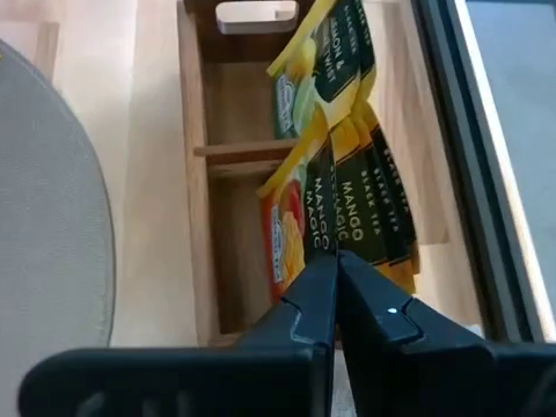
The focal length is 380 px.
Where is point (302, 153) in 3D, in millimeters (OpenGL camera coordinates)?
(10, 22, -153)

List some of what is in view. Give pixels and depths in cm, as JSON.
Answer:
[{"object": "yellow-and-dark-green tea packet", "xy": [360, 198], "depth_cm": 13.1}]

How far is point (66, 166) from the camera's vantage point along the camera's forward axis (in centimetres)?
20.8

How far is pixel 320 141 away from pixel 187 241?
0.09 metres

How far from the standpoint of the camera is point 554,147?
3.873 feet

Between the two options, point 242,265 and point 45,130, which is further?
point 45,130

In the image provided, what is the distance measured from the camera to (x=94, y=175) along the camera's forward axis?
0.681ft

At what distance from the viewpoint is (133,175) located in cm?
20.9

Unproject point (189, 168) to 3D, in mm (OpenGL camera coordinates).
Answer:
(-36, 16, -158)

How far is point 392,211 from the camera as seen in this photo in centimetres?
12.5

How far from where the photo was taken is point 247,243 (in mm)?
196

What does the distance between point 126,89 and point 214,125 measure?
0.06m

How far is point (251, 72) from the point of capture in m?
0.22

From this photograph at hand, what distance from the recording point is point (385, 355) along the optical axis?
0.06m

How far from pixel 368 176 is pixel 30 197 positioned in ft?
0.57

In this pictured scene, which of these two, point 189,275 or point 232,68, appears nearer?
point 189,275

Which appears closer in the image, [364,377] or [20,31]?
[364,377]

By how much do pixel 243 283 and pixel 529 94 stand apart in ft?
4.75
